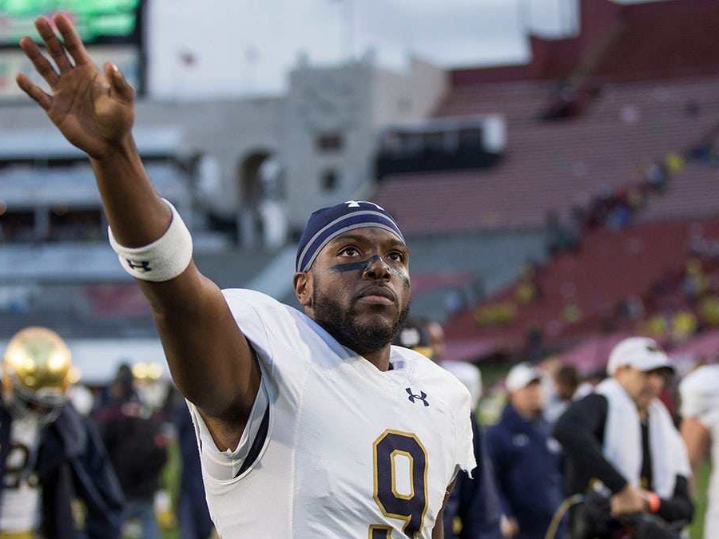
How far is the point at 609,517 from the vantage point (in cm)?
1096

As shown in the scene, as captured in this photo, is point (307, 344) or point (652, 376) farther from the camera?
point (652, 376)

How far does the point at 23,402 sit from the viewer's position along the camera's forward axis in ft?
39.6

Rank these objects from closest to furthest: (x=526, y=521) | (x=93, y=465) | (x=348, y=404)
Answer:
(x=348, y=404) < (x=93, y=465) < (x=526, y=521)

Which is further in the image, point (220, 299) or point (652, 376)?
point (652, 376)

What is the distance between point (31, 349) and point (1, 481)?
2.51ft

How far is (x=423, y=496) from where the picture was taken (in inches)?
239

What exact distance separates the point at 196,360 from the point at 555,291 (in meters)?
61.0

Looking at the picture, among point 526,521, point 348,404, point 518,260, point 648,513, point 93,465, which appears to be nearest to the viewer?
point 348,404

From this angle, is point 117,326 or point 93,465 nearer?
point 93,465

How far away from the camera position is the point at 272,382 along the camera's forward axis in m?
5.68

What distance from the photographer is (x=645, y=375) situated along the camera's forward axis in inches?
454

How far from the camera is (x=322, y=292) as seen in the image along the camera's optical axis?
609 centimetres

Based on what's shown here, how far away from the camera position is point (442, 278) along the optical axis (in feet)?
236

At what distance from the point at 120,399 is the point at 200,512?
382 centimetres

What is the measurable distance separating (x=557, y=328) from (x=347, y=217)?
185 feet

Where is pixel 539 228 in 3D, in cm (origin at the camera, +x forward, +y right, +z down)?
(7467, 536, -121)

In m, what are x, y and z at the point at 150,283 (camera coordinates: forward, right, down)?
(4.96, -0.41, 0.03)

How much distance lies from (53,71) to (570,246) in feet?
212

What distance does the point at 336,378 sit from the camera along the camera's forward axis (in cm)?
591

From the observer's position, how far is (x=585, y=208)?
244ft

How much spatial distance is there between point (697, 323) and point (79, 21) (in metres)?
30.0

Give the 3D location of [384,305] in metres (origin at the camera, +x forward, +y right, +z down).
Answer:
(5.95, 0.06, 0.09)
